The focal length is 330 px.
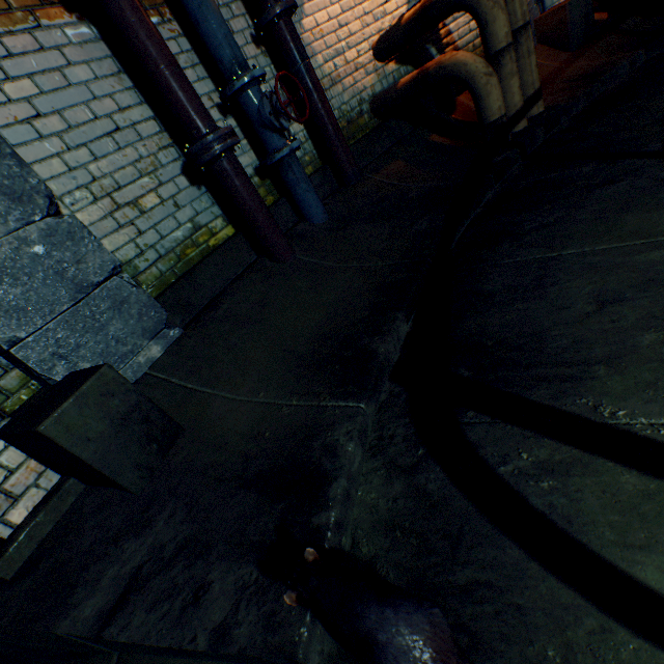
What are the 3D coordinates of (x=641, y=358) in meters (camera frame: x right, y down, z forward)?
(0.99, 0.08, 1.06)

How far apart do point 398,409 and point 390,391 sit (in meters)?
0.12

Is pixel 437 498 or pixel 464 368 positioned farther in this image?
pixel 464 368

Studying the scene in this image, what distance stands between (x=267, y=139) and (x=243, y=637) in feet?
9.38

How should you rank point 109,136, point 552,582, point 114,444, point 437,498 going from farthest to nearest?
point 109,136, point 114,444, point 437,498, point 552,582

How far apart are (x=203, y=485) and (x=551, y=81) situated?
4.91 m

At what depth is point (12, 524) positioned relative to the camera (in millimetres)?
1411

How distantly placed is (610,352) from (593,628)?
31.7 inches

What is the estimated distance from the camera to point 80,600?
112 centimetres

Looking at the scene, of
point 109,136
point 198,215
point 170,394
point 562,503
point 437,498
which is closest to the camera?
point 562,503

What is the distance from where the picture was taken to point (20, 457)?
147 centimetres

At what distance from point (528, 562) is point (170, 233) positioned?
99.7 inches

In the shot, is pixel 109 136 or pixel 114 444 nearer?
pixel 114 444

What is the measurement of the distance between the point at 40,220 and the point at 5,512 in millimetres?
1318

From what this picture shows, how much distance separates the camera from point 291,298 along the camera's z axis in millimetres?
2285

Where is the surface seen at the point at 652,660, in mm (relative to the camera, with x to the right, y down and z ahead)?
(603, 619, 626)

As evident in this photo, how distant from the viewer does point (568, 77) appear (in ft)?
11.3

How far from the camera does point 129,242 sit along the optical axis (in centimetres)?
211

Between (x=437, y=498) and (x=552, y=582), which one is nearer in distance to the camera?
(x=552, y=582)

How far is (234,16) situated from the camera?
8.67ft

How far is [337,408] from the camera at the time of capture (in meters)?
1.40

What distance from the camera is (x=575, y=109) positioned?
9.80ft

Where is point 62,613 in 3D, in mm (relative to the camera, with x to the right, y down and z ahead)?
(-889, 930, 1096)
